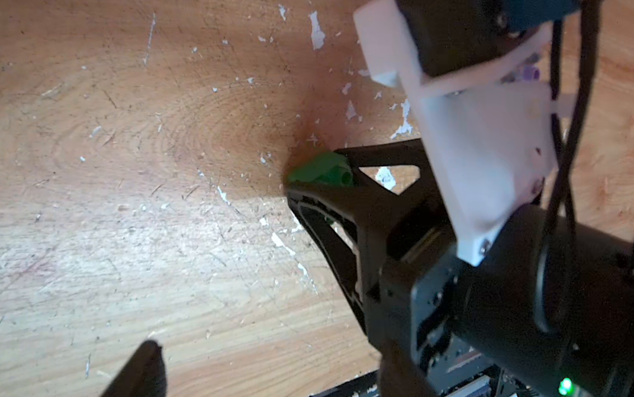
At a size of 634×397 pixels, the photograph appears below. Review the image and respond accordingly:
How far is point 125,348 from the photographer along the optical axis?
0.200 metres

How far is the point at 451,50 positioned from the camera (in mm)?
129

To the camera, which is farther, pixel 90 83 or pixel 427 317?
pixel 427 317

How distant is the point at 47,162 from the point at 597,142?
1.798ft

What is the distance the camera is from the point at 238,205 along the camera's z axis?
21.6 cm

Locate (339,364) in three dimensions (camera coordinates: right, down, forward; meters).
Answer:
(0.013, 0.109, 0.312)

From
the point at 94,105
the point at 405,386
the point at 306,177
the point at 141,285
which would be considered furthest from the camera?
the point at 306,177

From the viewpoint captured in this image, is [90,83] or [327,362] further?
[327,362]

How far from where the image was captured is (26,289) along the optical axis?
0.531 ft

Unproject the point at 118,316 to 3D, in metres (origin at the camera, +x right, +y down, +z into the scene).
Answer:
(-0.098, 0.053, 0.192)

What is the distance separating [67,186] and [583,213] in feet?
1.811

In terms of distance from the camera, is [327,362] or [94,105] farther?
[327,362]

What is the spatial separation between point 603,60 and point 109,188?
0.502 metres

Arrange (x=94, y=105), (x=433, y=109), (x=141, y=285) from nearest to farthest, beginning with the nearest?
(x=433, y=109)
(x=94, y=105)
(x=141, y=285)

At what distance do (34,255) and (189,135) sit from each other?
0.082 metres

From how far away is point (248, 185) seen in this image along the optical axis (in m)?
0.216

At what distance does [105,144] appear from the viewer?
0.163 meters

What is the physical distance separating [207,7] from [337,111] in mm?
98

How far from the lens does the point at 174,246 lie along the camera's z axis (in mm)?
200

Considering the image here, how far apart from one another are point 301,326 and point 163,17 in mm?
197

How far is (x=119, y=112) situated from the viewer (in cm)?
16.2

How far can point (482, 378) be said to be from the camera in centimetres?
47.0

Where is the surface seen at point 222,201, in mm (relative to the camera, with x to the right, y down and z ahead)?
(-51, 1, 209)
